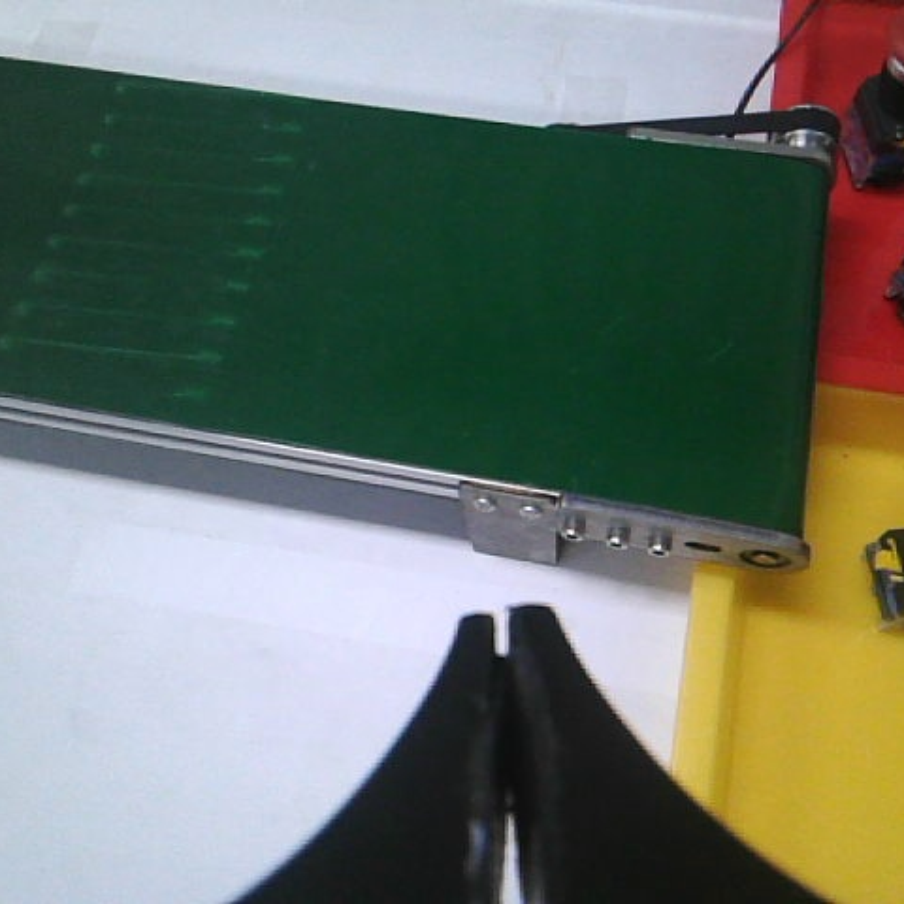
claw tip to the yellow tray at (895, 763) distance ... 26.4 cm
